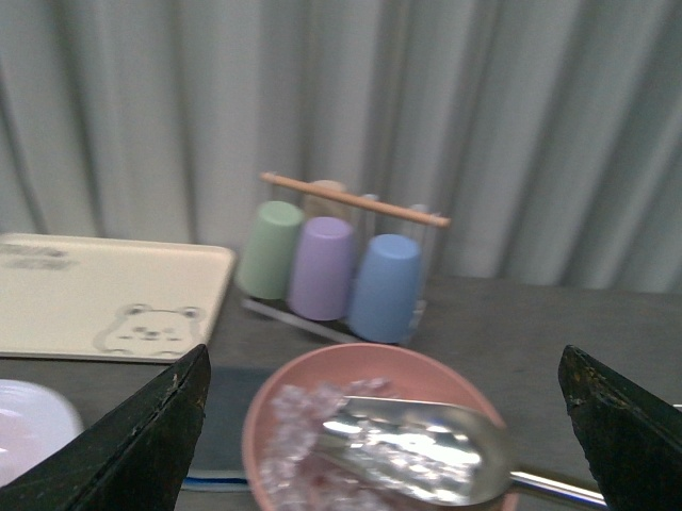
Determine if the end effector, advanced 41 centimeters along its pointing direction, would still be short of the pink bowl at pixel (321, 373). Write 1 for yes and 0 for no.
0

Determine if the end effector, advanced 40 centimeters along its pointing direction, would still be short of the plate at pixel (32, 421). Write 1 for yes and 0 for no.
0

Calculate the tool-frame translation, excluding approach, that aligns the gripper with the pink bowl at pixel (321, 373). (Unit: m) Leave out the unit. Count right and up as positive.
[-0.027, -0.216]

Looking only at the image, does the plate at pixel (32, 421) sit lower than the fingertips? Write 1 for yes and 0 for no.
1

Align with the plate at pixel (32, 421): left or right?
left

